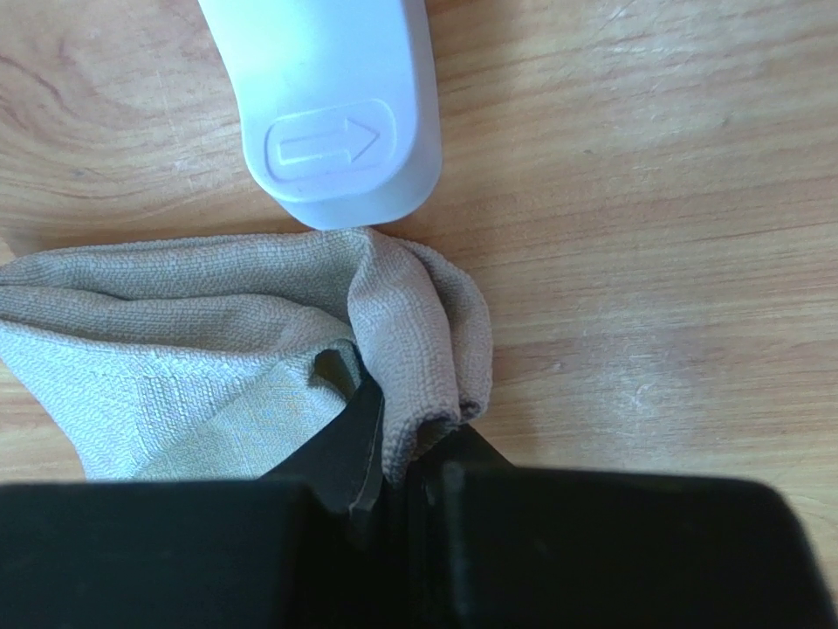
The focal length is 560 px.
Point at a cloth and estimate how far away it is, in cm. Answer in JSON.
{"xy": [172, 342], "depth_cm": 13.7}
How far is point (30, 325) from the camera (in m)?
0.137
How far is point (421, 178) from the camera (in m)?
0.087
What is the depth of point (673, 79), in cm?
9.7
